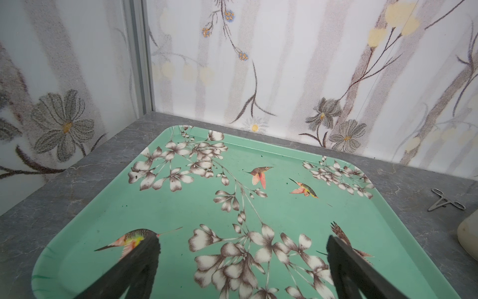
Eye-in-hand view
remaining TCP advance to the green floral tray seen at 181,212?
A) 21 cm
B) 10 cm
=> B
Relative to my gripper, is the green floral tray seen at 181,212 on the left or the right?
A) left
B) right
=> A
